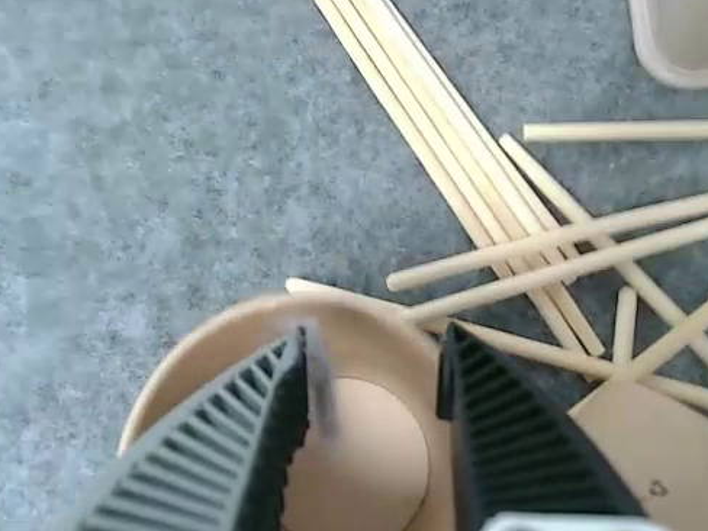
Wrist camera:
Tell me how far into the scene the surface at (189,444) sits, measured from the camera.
Approximately 3.7 inches
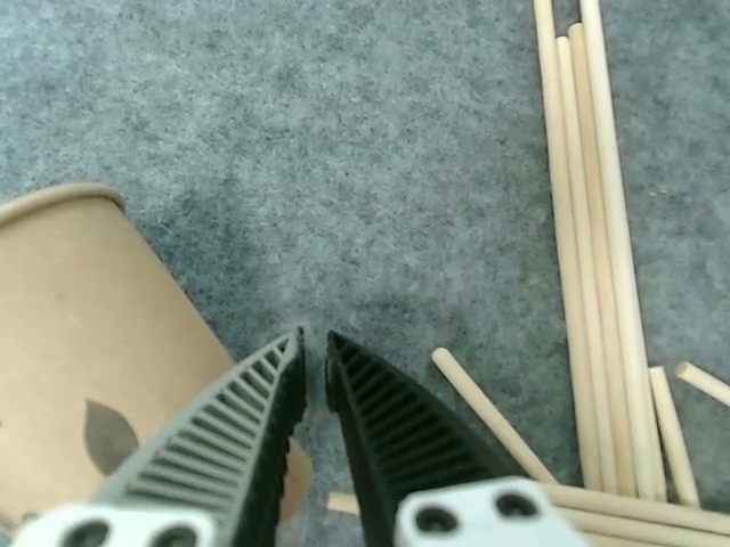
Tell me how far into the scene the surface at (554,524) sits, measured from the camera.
Approximately 2.8 inches
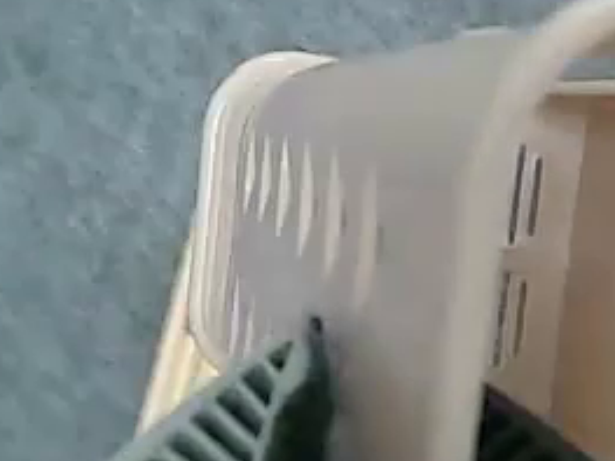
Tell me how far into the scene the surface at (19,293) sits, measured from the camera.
Approximately 12.3 inches
